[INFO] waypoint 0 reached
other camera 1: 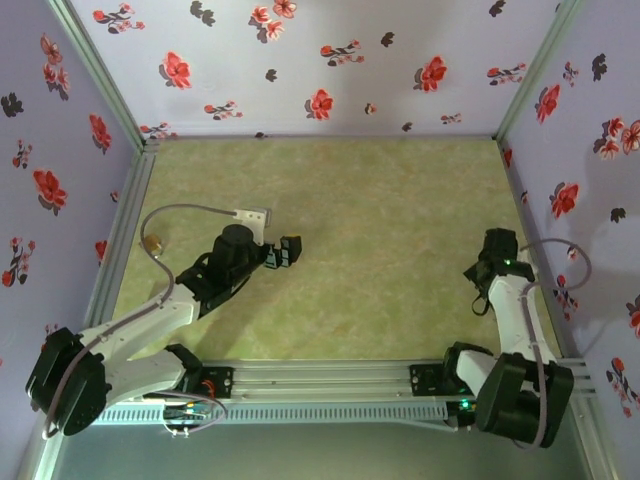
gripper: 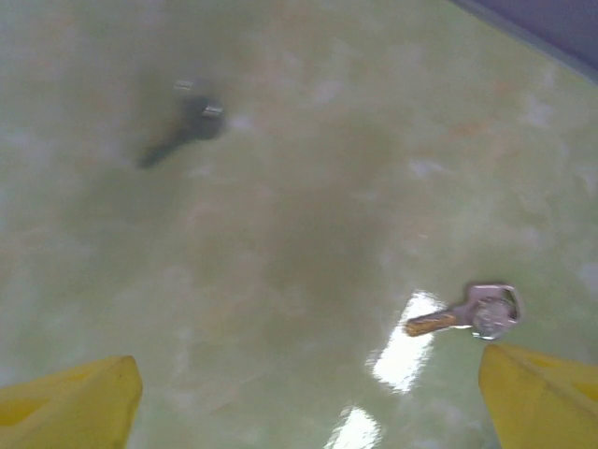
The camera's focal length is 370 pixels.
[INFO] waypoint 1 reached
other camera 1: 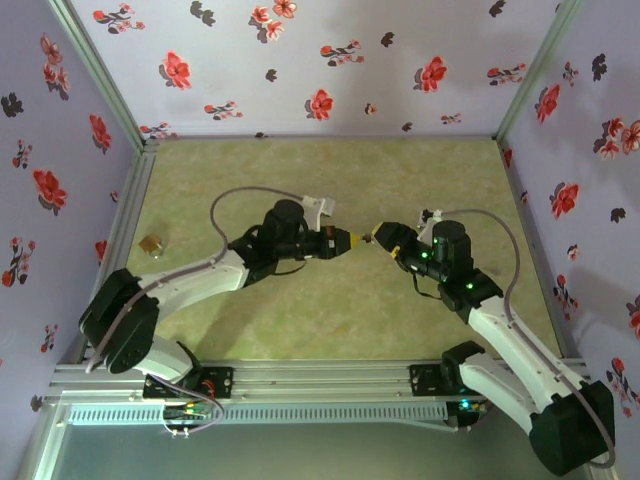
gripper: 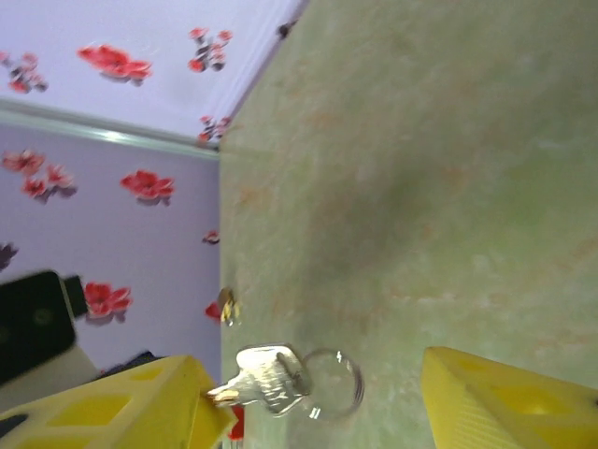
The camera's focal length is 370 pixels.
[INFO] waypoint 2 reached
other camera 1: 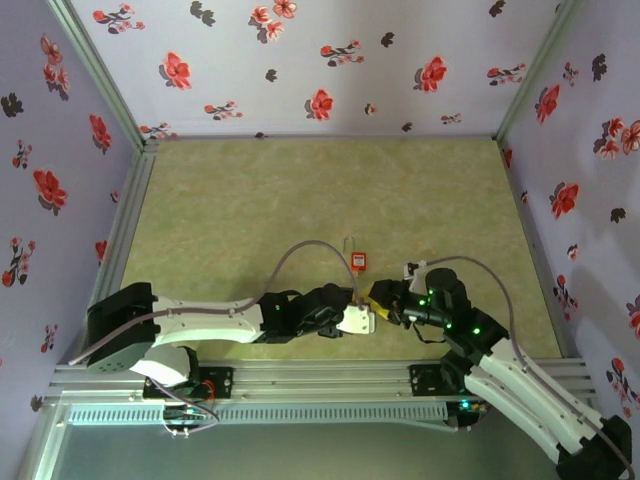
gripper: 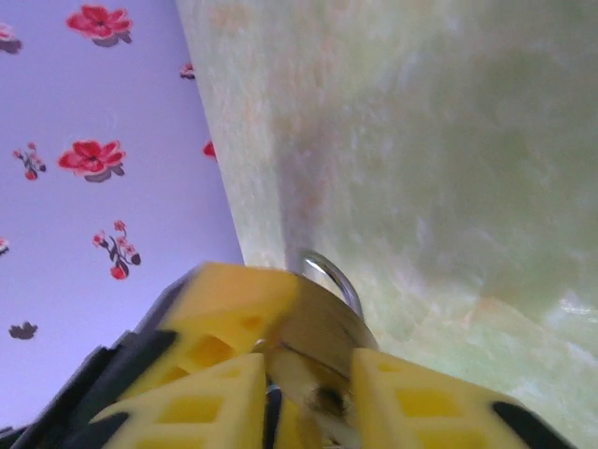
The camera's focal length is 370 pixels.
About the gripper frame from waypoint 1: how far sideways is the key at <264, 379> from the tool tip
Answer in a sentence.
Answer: Compared with the fingertips, the key at <264, 379> sits off to the side by 1.3cm left.
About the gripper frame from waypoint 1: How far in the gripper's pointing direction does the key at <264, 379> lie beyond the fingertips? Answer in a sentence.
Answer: The approach depth from the fingertips to the key at <264, 379> is about 1.4cm.
